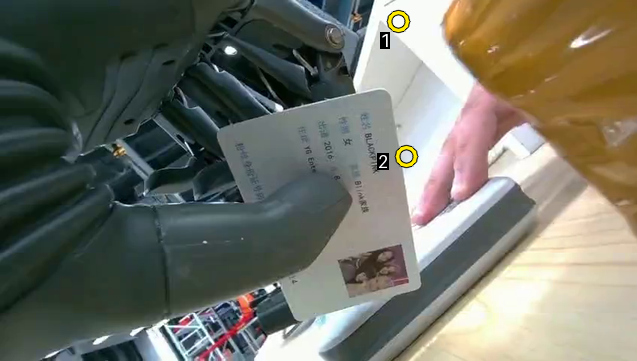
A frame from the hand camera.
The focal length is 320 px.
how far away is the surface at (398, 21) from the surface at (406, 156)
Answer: 525 mm
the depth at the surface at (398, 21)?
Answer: 359 mm
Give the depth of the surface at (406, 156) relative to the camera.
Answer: 856 mm
